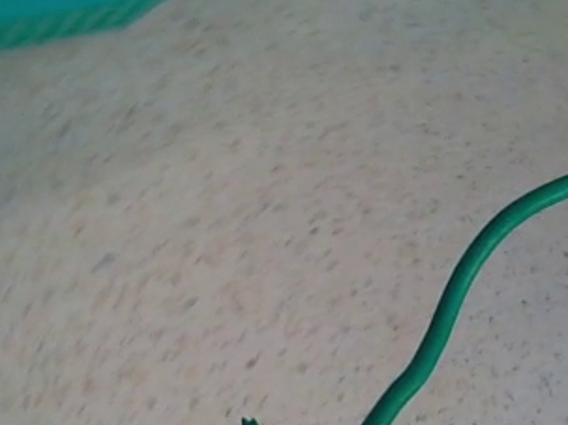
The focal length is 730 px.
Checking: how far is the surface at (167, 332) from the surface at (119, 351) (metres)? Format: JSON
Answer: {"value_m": 0.021}
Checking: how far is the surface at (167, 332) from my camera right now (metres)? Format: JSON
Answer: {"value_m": 0.302}
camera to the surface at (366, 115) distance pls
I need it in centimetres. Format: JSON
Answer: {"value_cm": 37.9}
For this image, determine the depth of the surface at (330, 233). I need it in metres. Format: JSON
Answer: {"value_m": 0.348}
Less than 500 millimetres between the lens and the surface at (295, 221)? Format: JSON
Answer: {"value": true}
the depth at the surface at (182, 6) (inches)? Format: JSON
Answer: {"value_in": 13.9}
